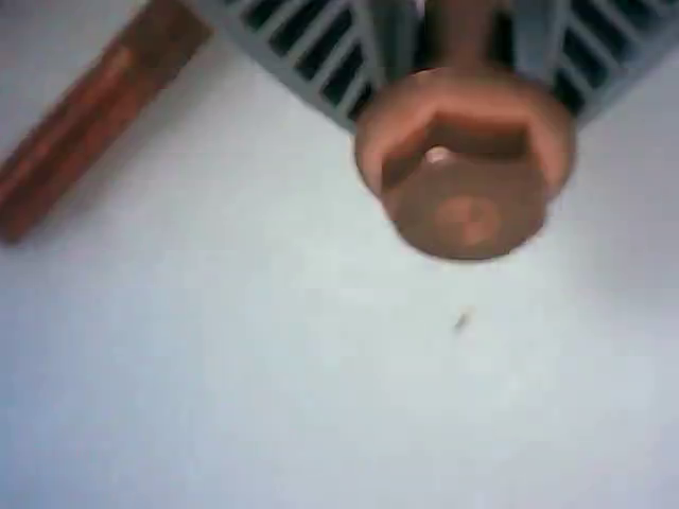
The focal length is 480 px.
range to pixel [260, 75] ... 14 cm.
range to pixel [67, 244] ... 15 cm.
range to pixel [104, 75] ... 13 cm.
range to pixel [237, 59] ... 13 cm.
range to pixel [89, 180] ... 14 cm.
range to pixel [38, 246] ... 15 cm.
